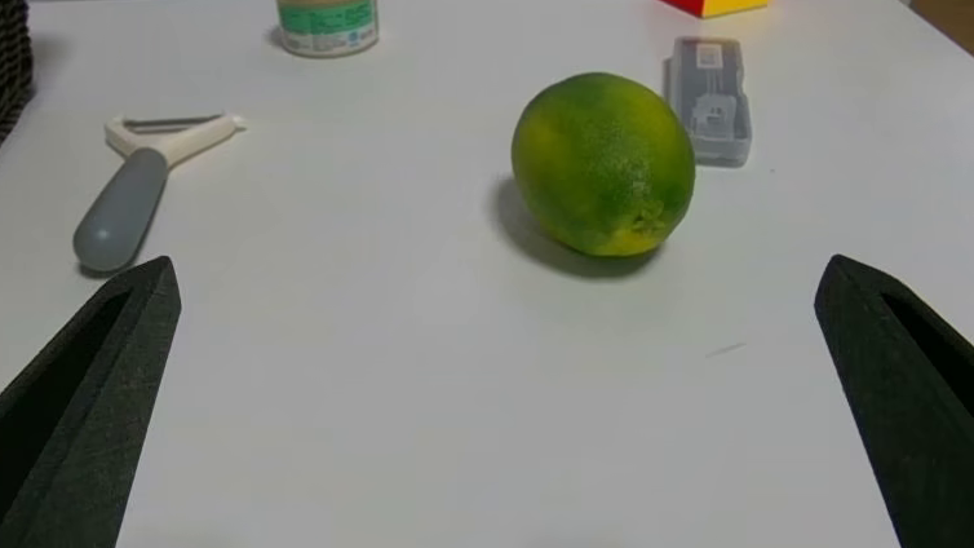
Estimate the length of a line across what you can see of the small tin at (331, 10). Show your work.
Real span ≈ 6.0 cm
Edge pixels: (278, 10), (377, 10)
Span in pixels = 377 - 278 = 99 px
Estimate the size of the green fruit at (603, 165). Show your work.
Real span ≈ 6.7 cm
Edge pixels: (603, 73), (603, 255)
Span in pixels = 255 - 73 = 182 px
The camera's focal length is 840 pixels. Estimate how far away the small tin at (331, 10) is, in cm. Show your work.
Distance from the camera = focal length * real span / span in pixels = 840 * 6.0 / 99 = 50.9 cm
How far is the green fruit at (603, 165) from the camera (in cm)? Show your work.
Distance from the camera = focal length * real span / span in pixels = 840 * 6.7 / 182 = 30.9 cm
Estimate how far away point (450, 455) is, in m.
0.259
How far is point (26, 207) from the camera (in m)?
0.387
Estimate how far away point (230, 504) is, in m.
0.247
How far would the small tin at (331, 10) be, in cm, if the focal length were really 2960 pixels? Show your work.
Distance from the camera = focal length * real span / span in pixels = 2960 * 6.0 / 99 = 179.4 cm
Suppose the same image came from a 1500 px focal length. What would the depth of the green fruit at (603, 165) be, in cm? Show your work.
Distance from the camera = focal length * real span / span in pixels = 1500 * 6.7 / 182 = 55.2 cm
